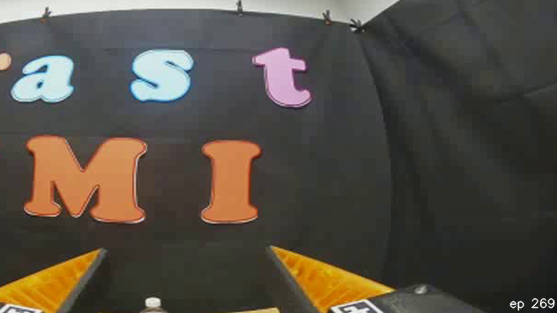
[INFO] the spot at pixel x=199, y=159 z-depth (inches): 34.0
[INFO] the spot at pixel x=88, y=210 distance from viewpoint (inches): 28.7
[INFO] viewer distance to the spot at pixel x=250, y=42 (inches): 39.0
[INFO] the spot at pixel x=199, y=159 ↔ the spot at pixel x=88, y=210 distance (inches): 14.8
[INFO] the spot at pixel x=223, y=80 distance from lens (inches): 36.6
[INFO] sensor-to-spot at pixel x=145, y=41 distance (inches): 34.3
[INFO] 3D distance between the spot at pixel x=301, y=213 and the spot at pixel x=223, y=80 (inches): 21.3
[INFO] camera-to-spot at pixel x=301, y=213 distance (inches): 37.3
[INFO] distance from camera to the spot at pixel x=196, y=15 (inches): 37.4
